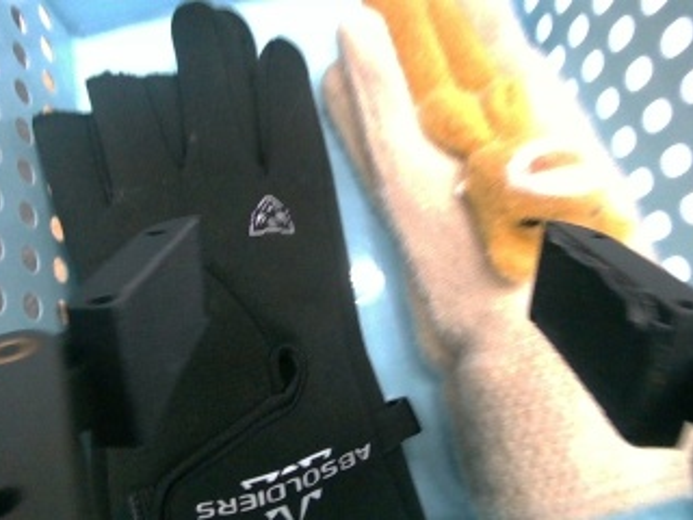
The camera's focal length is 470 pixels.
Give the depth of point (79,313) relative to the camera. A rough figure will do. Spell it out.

seven centimetres

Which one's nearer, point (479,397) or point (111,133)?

point (479,397)

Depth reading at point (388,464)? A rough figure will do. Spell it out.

fourteen centimetres

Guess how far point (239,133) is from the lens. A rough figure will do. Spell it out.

sixteen centimetres

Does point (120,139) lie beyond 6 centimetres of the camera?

yep

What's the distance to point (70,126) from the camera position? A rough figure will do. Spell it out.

sixteen centimetres

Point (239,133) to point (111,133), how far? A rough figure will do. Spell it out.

four centimetres

